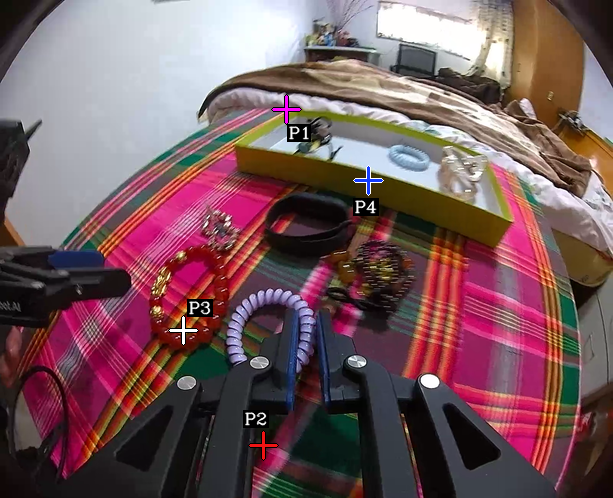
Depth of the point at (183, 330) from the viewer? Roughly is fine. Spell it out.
thirteen centimetres
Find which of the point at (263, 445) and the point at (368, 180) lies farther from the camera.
the point at (368, 180)
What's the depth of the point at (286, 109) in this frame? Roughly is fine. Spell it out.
sixty-four centimetres
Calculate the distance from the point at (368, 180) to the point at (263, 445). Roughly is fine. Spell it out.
twenty centimetres
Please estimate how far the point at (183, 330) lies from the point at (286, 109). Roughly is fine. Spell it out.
seventy-two centimetres
